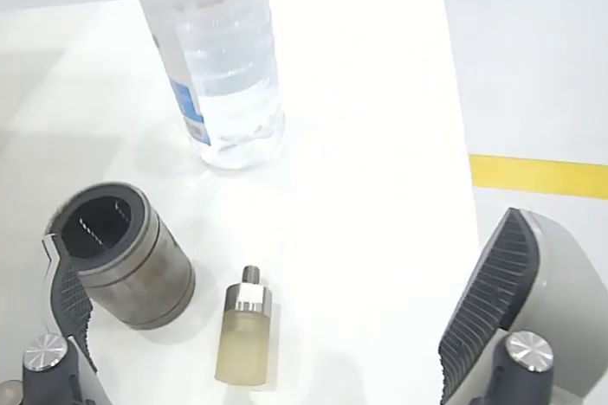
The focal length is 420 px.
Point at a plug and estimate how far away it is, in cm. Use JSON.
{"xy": [248, 334], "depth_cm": 20.7}
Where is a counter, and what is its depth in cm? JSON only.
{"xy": [370, 75], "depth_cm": 32.9}
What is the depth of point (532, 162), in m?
1.024
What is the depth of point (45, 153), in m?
0.334
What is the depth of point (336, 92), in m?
0.324
